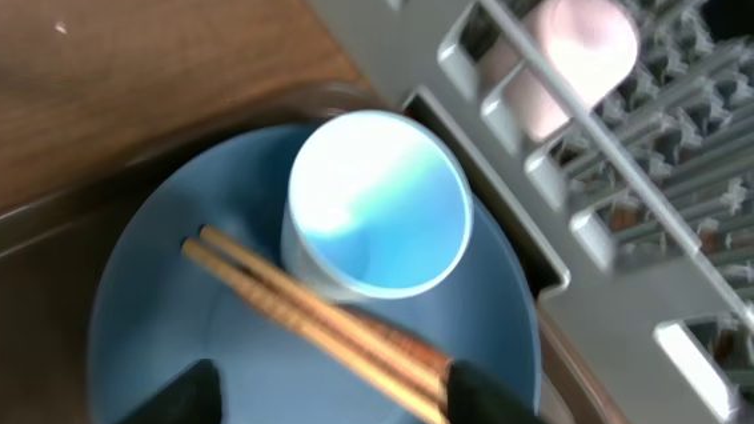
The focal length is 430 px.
From the hand's current position, the pale blue cup is to the right.
Looking down the gripper's axis, the fingertips are behind the pale blue cup by 5.4 inches.
